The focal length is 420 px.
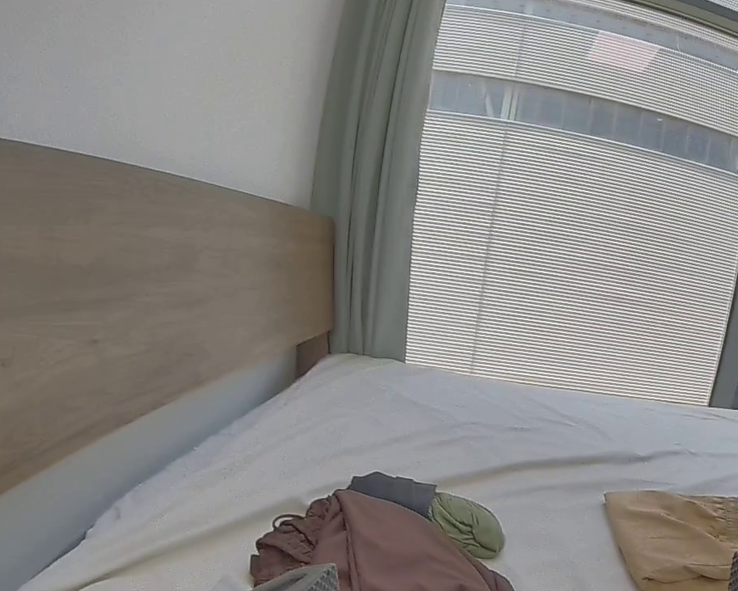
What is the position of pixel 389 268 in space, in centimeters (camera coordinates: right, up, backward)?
(6.7, 9.5, -147.8)

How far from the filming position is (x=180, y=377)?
80.6 centimetres

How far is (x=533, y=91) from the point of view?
4.841 ft

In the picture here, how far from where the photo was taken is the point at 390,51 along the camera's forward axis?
1.38 m

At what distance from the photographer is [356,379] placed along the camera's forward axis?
126.5 centimetres

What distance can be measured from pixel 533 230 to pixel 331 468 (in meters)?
1.16

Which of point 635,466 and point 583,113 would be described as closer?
point 635,466

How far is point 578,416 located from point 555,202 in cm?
82.9

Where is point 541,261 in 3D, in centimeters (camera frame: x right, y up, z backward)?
(63.3, 14.1, -148.3)

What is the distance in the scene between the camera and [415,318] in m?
1.59

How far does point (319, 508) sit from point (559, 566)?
1.141ft

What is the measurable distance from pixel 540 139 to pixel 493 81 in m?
0.30

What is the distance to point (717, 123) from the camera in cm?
127.7

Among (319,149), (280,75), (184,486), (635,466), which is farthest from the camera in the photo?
(319,149)

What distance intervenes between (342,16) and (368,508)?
1568mm

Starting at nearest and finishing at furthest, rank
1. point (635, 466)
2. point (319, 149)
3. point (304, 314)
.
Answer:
point (635, 466) < point (304, 314) < point (319, 149)

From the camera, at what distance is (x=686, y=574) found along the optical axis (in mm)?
364

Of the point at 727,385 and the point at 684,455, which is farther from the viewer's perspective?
the point at 727,385

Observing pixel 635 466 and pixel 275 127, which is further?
pixel 275 127

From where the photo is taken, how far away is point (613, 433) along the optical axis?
3.048 ft

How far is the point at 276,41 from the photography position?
1.10m

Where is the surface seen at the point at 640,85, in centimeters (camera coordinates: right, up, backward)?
(99.6, 89.4, -136.0)

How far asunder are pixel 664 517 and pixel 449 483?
37.8cm
